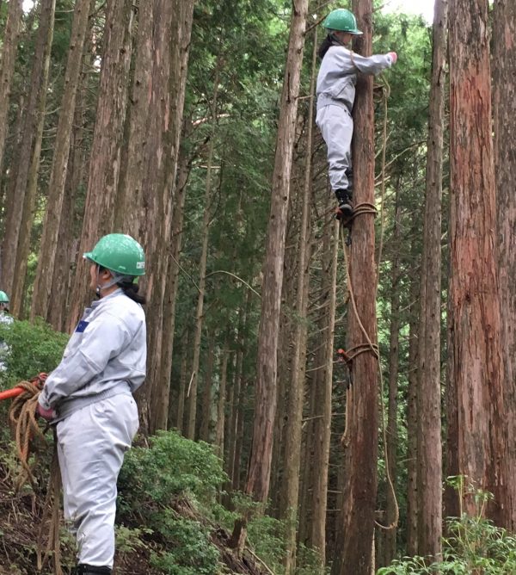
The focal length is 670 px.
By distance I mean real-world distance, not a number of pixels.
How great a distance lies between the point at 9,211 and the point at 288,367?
9.97m

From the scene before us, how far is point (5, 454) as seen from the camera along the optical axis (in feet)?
17.4

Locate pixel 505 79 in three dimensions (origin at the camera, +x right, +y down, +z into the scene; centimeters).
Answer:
(333, -279, 899)

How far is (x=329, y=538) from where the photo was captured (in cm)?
2773

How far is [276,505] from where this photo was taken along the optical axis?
21250mm

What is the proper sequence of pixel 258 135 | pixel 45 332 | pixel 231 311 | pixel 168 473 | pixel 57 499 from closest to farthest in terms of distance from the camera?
pixel 57 499
pixel 168 473
pixel 45 332
pixel 258 135
pixel 231 311

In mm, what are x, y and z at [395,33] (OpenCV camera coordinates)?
(3842, -7118, 18719)

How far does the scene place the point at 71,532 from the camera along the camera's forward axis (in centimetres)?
379

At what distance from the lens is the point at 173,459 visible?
6.55m

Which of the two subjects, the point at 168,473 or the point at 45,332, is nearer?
the point at 168,473

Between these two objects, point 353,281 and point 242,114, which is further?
point 242,114

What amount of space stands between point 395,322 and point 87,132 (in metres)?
11.7

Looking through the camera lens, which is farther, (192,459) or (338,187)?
(192,459)

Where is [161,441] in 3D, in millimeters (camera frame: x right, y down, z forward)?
(-956, 1517, 6605)

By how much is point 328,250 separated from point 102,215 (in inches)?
471

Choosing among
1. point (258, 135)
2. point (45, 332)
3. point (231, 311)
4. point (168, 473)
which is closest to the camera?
point (168, 473)

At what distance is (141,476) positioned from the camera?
583cm

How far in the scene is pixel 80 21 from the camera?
1445 centimetres

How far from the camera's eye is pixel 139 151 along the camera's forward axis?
8.61 meters

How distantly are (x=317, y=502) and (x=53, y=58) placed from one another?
598 inches

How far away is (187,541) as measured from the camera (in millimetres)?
5656

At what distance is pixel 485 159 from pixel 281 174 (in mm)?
8271

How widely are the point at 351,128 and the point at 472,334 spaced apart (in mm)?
1793
